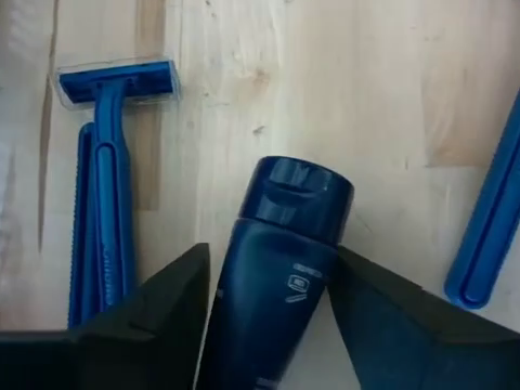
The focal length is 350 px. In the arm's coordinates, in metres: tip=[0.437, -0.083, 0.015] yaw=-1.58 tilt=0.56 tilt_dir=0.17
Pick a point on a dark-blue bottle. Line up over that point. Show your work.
Dark-blue bottle: pixel (283, 232)
Where the gripper would land: (269, 259)
Offset right in the picture ≈ 0.004 m
Offset up in the picture ≈ 0.006 m
Picture right, in the arm's axes = (cos(yaw), sin(yaw)) = (cos(-1.58), sin(-1.58)) = (-0.009, -1.000)
Picture up, in the arm's axes = (-sin(yaw), cos(yaw)) = (1.000, -0.009)
Move = offset right × picture right + offset up × picture up = 0.004 × (-0.009, -1.000) + 0.006 × (1.000, -0.009) = (0.006, -0.004) m
Target = tip + move = (0.437, -0.083) + (0.006, -0.004) = (0.443, -0.087) m
Distance to move = √(0.006² + (-0.004)²) = 0.007 m
Lined up before the move (within 0.02 m)? 0.007 < 0.02, so yes
